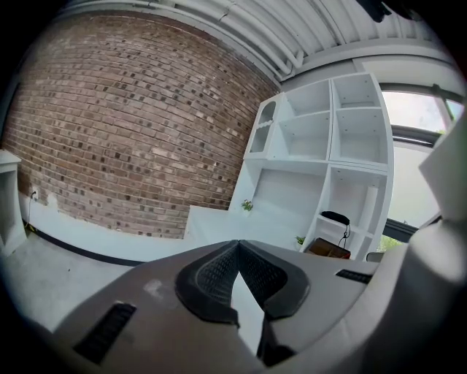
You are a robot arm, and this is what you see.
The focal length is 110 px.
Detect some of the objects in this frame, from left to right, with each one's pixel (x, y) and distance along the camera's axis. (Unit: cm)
small green potted plant: [246, 205], 98.2 cm
white shelf unit: [276, 108], 75.4 cm
white shelf unit: [284, 194], 89.8 cm
small green potted plant: [300, 240], 56.4 cm
white shelf unit: [308, 136], 73.9 cm

